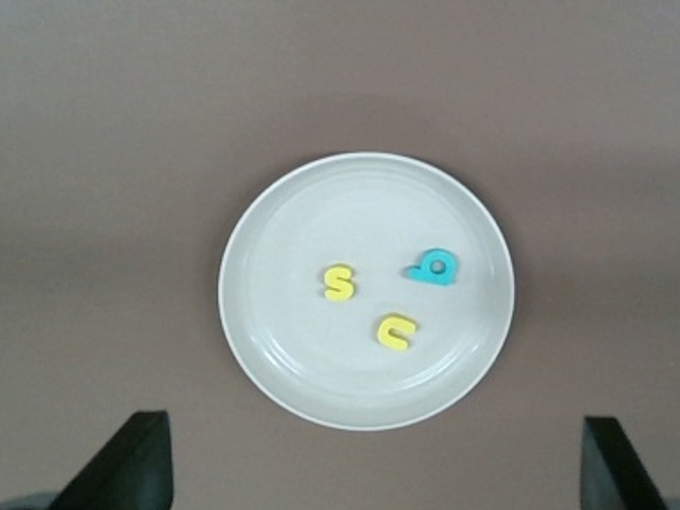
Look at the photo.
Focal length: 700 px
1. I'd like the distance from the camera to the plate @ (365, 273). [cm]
Roughly 48.6cm.
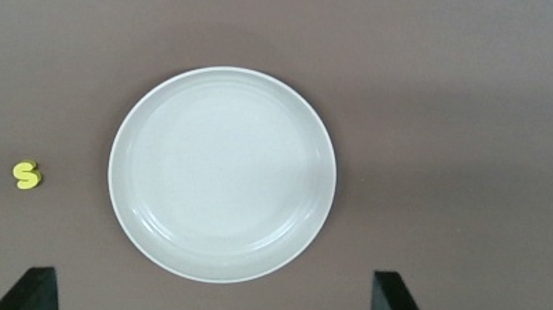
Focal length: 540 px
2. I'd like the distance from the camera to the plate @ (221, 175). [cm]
Roughly 48.5cm.
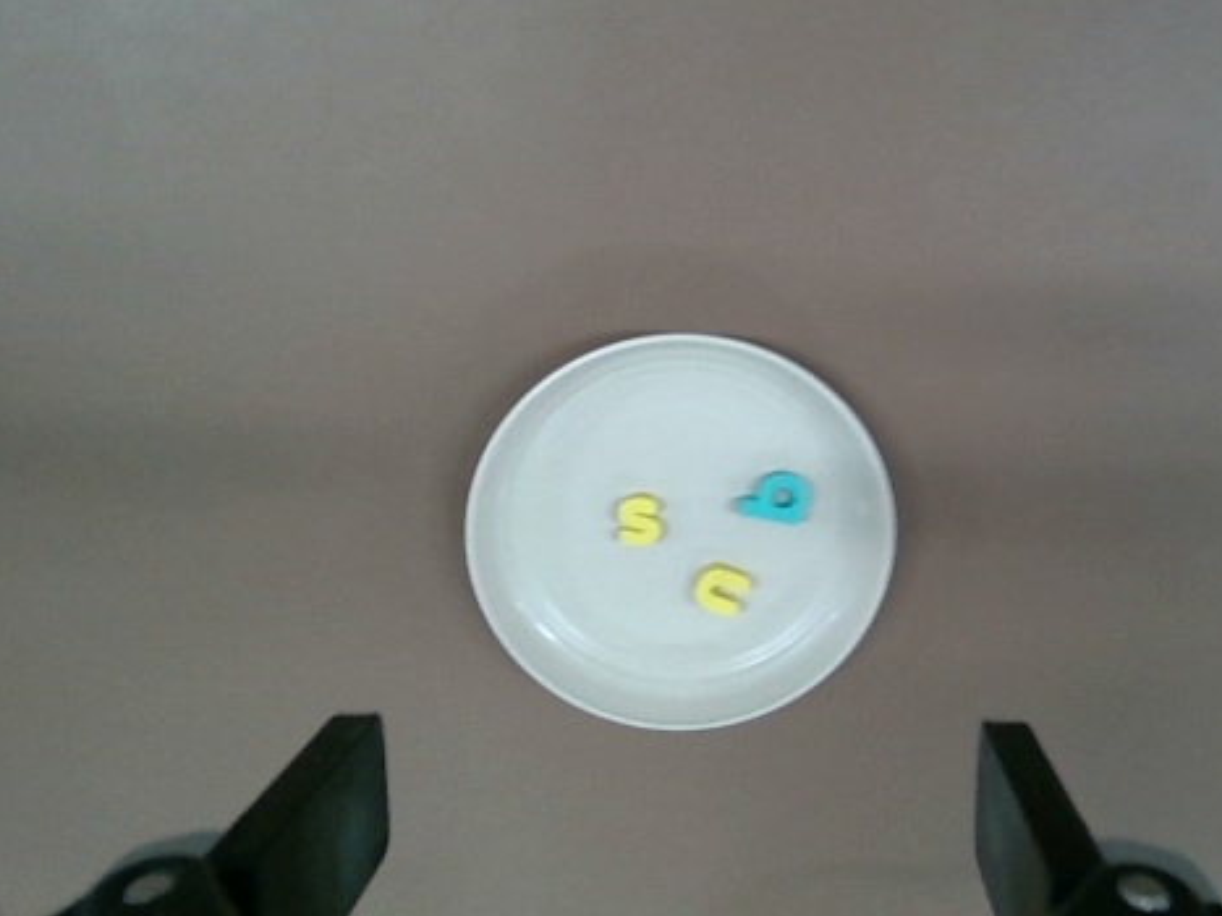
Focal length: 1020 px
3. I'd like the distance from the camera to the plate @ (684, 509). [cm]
Roughly 48.9cm.
